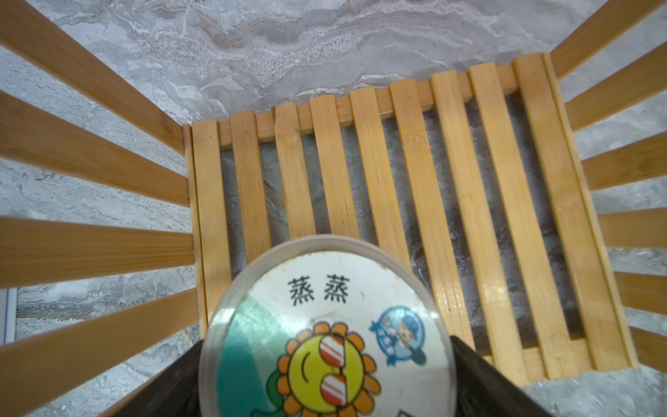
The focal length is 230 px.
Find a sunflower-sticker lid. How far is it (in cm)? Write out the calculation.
Position in the image: (327, 339)
Edges: (209, 326), (443, 326)
Size in the image = 443 − 209 = 234 px
Real size ≈ 7.3 cm
Depth = focal length × real size / size in the image = 230 × 7.3 / 234 = 7.2 cm
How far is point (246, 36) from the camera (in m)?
0.205
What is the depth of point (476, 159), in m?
0.163
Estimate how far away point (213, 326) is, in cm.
7.3
